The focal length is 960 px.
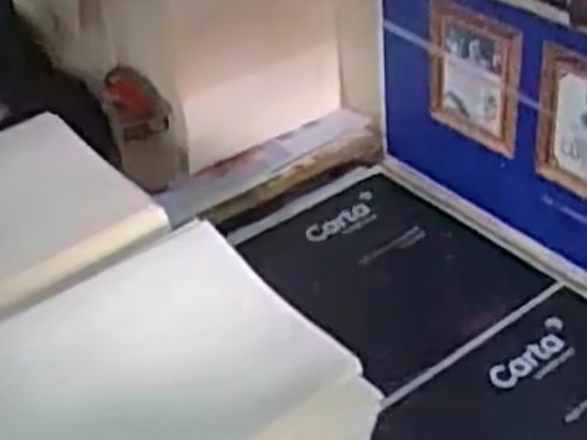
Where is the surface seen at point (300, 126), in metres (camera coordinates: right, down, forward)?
(0.009, -0.122, 1.251)

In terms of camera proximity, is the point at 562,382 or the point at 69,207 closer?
the point at 69,207

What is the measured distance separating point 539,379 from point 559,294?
123 millimetres

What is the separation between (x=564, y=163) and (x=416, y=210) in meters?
0.214

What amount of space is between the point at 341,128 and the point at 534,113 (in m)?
0.291

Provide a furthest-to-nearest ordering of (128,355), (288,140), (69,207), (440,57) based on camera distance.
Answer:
(288,140)
(440,57)
(69,207)
(128,355)

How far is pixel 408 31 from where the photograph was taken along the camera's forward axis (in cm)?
116.9

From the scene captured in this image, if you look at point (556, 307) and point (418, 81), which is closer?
point (556, 307)

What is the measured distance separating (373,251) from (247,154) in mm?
217

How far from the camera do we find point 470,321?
100.8cm

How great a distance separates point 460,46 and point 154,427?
2.167 ft

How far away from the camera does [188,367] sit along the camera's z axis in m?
0.587

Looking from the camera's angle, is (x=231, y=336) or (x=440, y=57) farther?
(x=440, y=57)

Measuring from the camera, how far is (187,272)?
630mm

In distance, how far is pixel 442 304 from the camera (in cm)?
104.0

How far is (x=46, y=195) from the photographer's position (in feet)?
2.399

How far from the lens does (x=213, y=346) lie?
1.953 feet

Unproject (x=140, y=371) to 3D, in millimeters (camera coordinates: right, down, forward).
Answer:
(-92, 91, 586)

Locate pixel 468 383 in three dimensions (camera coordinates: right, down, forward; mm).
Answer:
(167, 155, 937)

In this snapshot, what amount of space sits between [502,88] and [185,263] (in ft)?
1.788

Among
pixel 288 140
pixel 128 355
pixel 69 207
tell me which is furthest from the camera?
pixel 288 140

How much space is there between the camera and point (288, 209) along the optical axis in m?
1.172

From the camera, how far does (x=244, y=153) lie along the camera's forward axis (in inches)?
47.87
